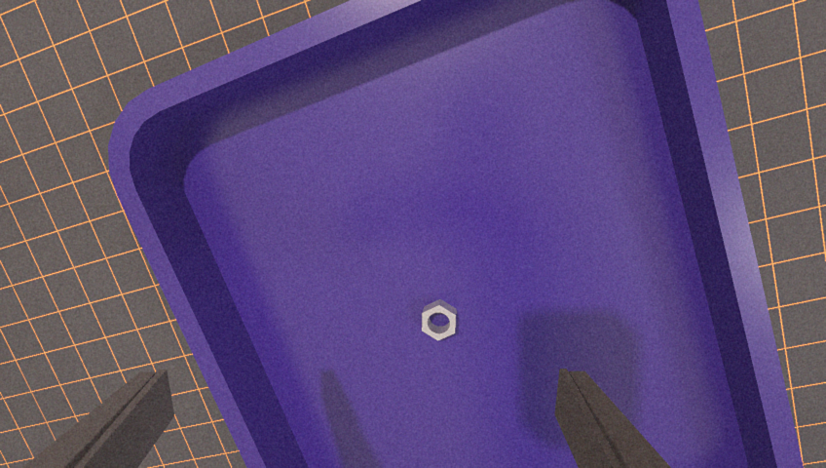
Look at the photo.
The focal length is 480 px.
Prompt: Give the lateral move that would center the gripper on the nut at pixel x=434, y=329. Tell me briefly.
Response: 0.021 m to the right, more or less.

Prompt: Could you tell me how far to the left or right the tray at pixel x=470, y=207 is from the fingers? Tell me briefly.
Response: Something like 0.034 m to the right.

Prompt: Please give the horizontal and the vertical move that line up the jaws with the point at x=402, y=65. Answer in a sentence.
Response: You'd go 0.009 m to the right and 0.076 m up.

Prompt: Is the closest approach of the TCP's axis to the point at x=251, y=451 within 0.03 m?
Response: No

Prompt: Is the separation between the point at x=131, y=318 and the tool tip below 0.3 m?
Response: Yes

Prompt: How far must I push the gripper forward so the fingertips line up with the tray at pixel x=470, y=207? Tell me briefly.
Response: About 0.077 m along the axis.

